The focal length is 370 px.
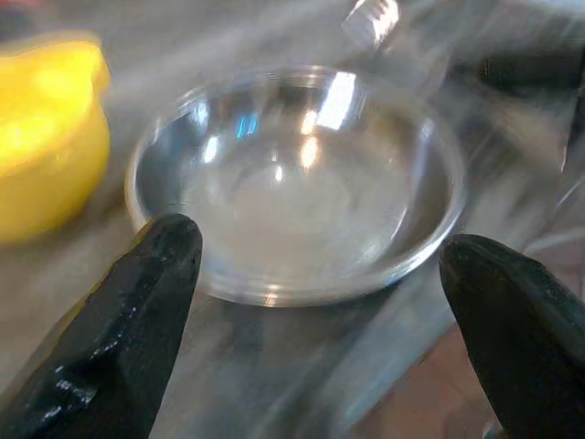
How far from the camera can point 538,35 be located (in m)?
0.366

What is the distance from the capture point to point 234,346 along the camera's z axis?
0.506ft

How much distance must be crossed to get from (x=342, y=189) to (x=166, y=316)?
0.495 ft

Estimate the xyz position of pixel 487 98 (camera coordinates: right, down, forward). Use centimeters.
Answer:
(14.7, -9.5, 28.4)

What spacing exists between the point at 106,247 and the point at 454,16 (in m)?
0.409

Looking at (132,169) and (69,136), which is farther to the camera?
(132,169)

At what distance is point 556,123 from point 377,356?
227 mm

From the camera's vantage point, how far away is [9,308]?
16.2cm

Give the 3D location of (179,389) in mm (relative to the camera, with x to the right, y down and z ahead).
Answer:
(-45, 64, 142)

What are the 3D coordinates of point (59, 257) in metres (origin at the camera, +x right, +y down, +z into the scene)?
(-0.116, 0.018, 0.180)

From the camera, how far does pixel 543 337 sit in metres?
0.062

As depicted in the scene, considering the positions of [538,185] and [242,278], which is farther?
[538,185]

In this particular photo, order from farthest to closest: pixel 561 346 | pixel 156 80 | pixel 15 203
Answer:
pixel 156 80, pixel 15 203, pixel 561 346

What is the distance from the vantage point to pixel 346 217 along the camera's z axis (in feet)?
0.653

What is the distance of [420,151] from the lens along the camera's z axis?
0.208m

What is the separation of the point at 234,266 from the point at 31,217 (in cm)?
9.2

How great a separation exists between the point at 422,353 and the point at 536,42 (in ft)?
1.152

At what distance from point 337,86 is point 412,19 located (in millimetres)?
218

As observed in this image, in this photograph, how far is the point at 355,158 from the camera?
224 mm

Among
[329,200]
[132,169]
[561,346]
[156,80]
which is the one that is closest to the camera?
[561,346]

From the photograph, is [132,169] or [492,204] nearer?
[132,169]

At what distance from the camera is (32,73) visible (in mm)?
200

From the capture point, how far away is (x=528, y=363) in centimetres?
6.6
